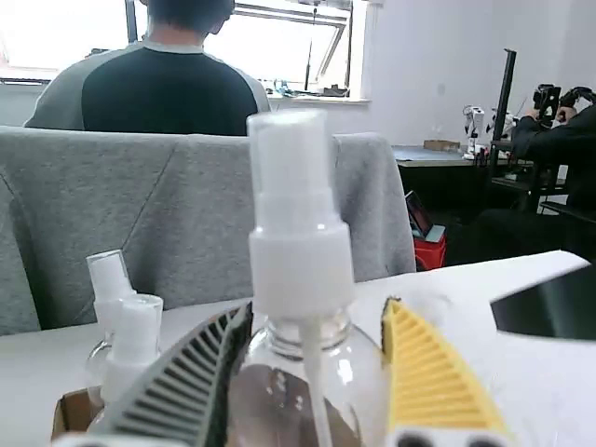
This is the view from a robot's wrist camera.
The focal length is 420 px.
Please determine how far apart the point at column 397, row 374 and the bottle near column 280, row 391 are.
27 mm
Tell me how far into the scene the bottle near column 280, row 391 sits, measured from the camera.
97 mm
Say the depth of the point at column 160, row 200.
441 mm
Tell me which of the point at column 439, row 42 and the point at column 484, row 141 sits nearer to the lens.
the point at column 484, row 141
